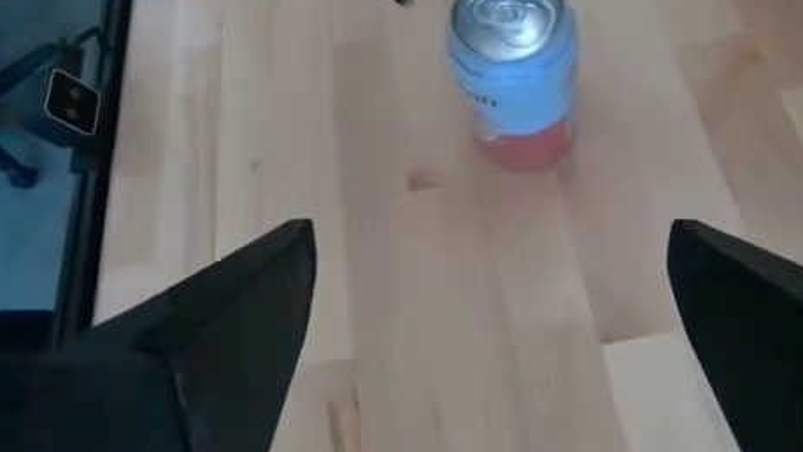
the can relative to the jaws, all three axes please
Tell me briefly.
About 20 millimeters right, 21 millimeters up and 171 millimeters forward.
